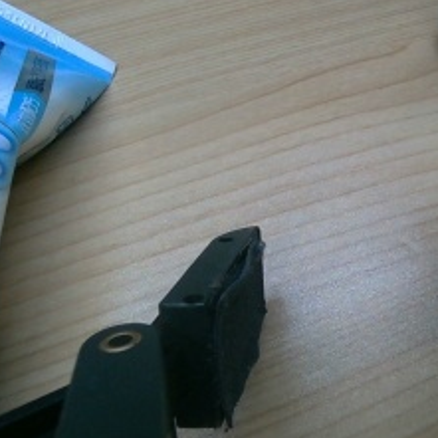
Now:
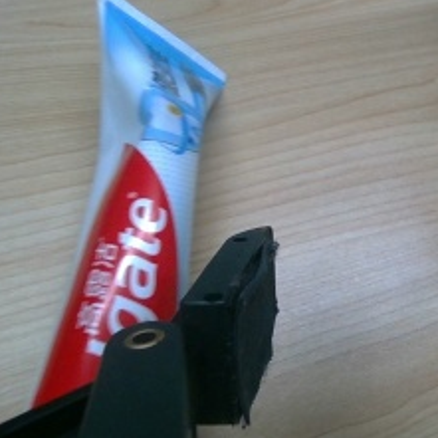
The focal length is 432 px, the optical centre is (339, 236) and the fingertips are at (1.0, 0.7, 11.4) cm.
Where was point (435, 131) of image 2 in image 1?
[407, 121]
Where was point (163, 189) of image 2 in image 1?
out of view
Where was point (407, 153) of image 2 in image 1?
[365, 156]
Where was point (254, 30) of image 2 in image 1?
[162, 1]
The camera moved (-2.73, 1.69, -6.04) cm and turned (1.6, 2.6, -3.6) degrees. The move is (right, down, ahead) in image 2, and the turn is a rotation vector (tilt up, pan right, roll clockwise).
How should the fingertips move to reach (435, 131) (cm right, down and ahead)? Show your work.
In image 1: (407, 121)
Lens distortion: small
With the camera's turn undone = (407, 121) rotated by (-1.6, -2.6, 3.6) degrees = (393, 138)
Shift in x = 393 - 435 = -42 px
Pixels from centre = 393 - 339 = 54 px
Depth = (focal length * move right - pixels from centre * move ahead) / shift = (432 * (-2.73) - 54 * (-6.04)) / (-42) = (-1179.36 - (-326.16)) / (-42) = -853.2 / (-42) = 20.3 cm
Right of the camera = (x - centre x) * depth / focal length = (435 - 339) * 20.3 / 432 = 4.5 cm
Down from the camera = (y - centre y) * depth / focal length = (131 - 236) * 20.3 / 432 = -4.9 cm
Offset = (right, down, depth) - fingertips = (4.5, -4.9, 20.3) - (1.0, 0.7, 11.4) = (3.5, -5.6, 8.9) cm
Would the fingertips close on that exact spot? no
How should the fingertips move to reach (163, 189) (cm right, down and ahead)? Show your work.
In image 1: out of view, so can't triangulate
Depth by eye ~ 12.7 cm
Right of the camera = (x - centre x) * depth / focal length = (163 - 339) * 12.7 / 432 = -5.2 cm
Down from the camera = (y - centre y) * depth / focal length = (189 - 236) * 12.7 / 432 = -1.4 cm
Offset = (right, down, depth) - fingertips = (-5.2, -1.4, 12.7) - (1.0, 0.7, 11.4) = (-6.2, -2.1, 1.3) cm
Would the fingertips close on that exact spot? no
